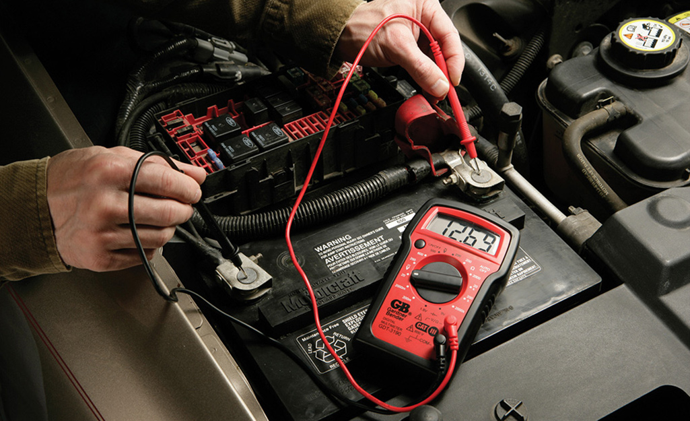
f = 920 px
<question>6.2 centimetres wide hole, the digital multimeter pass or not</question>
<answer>No</answer>
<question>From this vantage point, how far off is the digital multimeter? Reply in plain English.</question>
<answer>That's 66.9 centimetres.</answer>
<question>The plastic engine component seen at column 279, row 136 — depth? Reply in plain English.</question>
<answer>I'd estimate 75.9 centimetres.</answer>
